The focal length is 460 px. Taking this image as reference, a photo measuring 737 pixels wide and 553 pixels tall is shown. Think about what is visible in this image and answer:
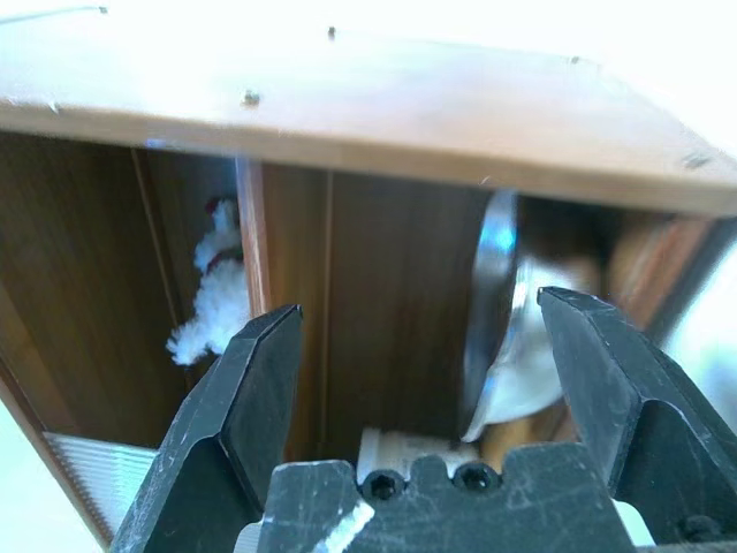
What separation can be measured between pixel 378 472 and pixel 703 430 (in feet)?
0.15

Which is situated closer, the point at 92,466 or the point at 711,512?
the point at 711,512

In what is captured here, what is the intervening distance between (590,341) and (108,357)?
0.49 m

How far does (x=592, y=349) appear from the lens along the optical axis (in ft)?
0.28

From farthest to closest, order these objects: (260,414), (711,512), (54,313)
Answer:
(54,313) → (260,414) → (711,512)

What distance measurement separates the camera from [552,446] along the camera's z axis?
0.07 m

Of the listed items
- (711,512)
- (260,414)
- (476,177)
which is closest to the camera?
(711,512)

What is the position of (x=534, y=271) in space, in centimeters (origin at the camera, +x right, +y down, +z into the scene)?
(8.2, -0.4, 21.5)

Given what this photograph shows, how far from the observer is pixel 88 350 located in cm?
43.2

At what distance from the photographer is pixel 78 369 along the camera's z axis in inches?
16.63

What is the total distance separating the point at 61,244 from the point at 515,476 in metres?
0.42

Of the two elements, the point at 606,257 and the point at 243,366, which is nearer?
the point at 243,366

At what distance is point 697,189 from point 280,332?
0.466 ft

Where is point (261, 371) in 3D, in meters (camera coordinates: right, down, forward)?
(-0.019, 0.018, 0.087)

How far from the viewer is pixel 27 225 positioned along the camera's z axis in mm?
339

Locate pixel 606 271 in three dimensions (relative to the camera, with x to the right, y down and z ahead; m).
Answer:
(0.115, -0.004, 0.212)

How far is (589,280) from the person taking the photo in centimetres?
21.1

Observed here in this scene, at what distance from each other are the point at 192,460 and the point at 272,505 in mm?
15

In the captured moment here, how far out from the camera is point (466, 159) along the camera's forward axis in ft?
0.51

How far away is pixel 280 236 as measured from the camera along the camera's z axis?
25.8 centimetres

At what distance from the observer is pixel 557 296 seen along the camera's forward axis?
0.350ft

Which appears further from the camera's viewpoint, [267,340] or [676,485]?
[267,340]

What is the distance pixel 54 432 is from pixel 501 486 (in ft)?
1.51
